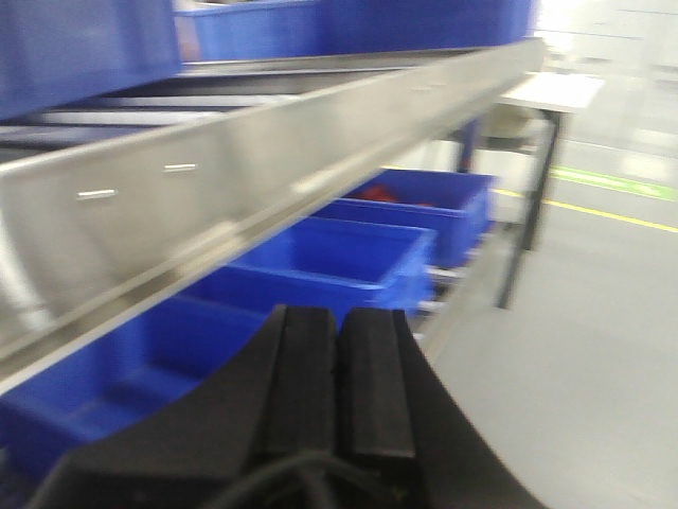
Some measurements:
camera-to-spot at pixel (x=416, y=267) minus camera-to-spot at pixel (x=308, y=364)?
[A] 84 cm [B] 39 cm [C] 57 cm
A
How far away does the spot at pixel (x=269, y=429) sit from the point where this was shot?
[A] 8 cm [B] 13 cm
A
From the camera's point of view, is the spot at pixel (x=260, y=353) more than 20 cm away?
[A] Yes [B] No
B
What's the distance to the spot at pixel (x=652, y=251) from the camera position?
[A] 246 cm [B] 428 cm
A
Is it the case that the spot at pixel (x=381, y=448) is closer to the camera than the spot at pixel (x=498, y=300)?
[A] No [B] Yes
B
